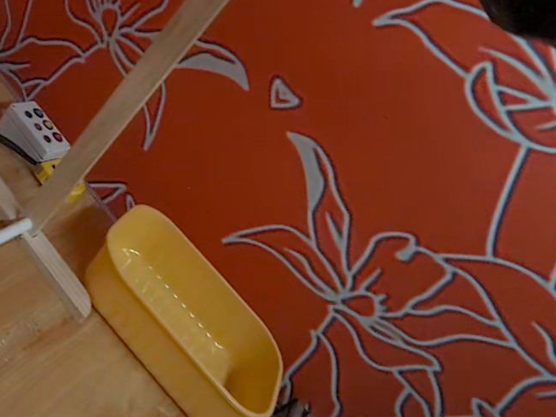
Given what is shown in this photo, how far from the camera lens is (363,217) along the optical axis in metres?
0.774

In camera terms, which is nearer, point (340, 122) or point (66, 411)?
point (66, 411)

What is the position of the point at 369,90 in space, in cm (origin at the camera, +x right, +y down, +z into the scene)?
(9.5, -13.1, 73.7)

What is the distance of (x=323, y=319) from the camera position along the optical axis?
816mm

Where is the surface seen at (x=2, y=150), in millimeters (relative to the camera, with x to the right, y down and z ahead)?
(-331, -65, 645)

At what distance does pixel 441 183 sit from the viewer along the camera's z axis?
2.452 ft

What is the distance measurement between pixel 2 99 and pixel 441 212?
21.90 inches

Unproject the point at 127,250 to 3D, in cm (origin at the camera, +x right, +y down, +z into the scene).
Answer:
(-18.6, 5.1, 71.0)

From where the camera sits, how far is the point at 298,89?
75.3 cm

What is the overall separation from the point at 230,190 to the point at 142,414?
12.49 inches

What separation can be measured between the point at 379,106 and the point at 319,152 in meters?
0.082

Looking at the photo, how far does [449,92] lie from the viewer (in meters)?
0.723

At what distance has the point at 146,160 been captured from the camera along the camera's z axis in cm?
81.6

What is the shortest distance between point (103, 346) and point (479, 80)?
480 millimetres

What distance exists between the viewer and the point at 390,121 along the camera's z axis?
741mm

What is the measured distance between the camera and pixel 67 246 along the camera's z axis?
641 mm

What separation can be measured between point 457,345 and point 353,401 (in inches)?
5.59

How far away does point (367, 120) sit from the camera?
29.40 inches

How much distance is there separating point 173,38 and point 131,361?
326 millimetres
